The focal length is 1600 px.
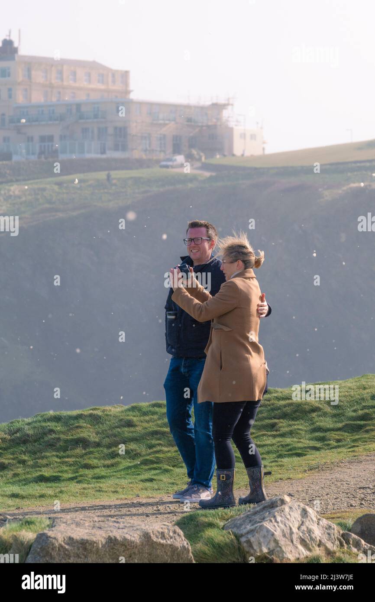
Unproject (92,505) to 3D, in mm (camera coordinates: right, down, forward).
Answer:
(-844, 1816, 14242)

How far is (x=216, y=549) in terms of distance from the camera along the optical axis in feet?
30.4

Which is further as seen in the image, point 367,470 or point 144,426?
point 144,426

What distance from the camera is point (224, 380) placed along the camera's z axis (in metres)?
11.5

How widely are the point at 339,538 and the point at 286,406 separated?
582 inches

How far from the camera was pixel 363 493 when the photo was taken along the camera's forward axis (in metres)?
13.6

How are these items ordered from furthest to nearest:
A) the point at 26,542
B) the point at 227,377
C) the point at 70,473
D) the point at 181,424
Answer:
the point at 70,473 → the point at 181,424 → the point at 227,377 → the point at 26,542

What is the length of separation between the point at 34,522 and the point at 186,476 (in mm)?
7994

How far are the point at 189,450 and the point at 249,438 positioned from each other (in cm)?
198

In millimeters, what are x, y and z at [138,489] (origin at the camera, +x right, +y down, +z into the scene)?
(-512, 1982, 16859)

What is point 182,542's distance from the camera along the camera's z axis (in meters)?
8.94

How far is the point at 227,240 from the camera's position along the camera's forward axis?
39.1 ft

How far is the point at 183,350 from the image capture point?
13.1 meters

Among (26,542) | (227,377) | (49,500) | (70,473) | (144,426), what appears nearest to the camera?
(26,542)

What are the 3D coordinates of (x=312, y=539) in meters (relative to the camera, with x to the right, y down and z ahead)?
(0.73, 1.39, 9.34)

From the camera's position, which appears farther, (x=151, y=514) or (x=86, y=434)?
(x=86, y=434)

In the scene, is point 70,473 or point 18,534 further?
point 70,473

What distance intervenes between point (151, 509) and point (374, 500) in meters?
1.81

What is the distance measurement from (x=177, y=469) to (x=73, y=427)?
4722 millimetres

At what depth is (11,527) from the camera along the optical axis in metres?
9.90

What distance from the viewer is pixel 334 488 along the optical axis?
14125 millimetres

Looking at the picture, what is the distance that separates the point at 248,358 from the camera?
11531 mm

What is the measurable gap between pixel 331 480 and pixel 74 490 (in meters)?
3.57
